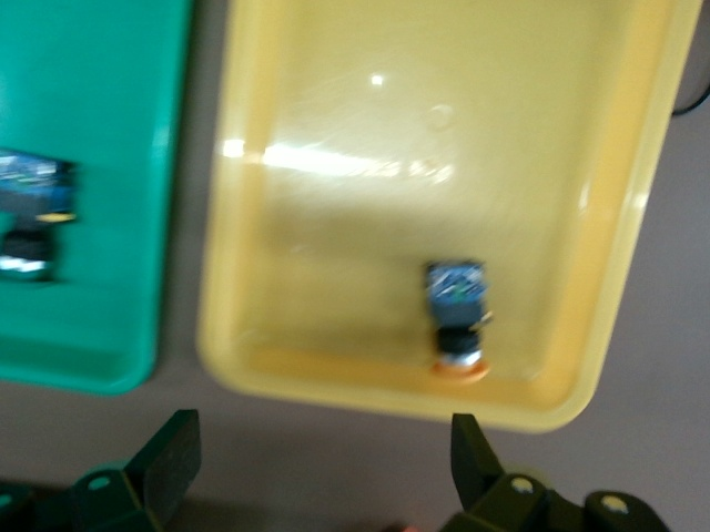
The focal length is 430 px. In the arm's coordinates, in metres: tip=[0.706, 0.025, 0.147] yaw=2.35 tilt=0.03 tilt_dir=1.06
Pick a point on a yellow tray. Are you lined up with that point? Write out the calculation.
Yellow tray: pixel (397, 135)
Going straight down, the gripper lands at: (338, 323)
Offset right in the image ≈ 0.041 m
Offset up in the image ≈ 0.128 m
Image right, in the arm's axes = (cos(yaw), sin(yaw)) = (cos(2.35), sin(2.35)) = (-0.703, 0.711)
Image up, in the arm's axes = (-sin(yaw), cos(yaw)) = (-0.711, -0.703)
Move = offset right * image right + offset up * image up = 0.041 * (-0.703, 0.711) + 0.128 * (-0.711, -0.703) = (-0.120, -0.061) m
Goal = tip + move = (0.706, 0.025) + (-0.120, -0.061) = (0.586, -0.036) m
Distance to move = sqrt((-0.120)^2 + (-0.061)^2) = 0.135 m
Lined up (within 0.02 m)? 0.135 >= 0.02, so no
